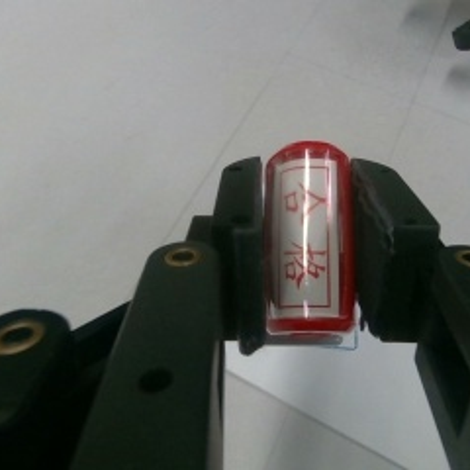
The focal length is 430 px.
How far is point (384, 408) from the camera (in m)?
0.190
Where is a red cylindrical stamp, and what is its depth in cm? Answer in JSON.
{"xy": [308, 239], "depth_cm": 10.1}
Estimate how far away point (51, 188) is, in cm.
23.0
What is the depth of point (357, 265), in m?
0.102
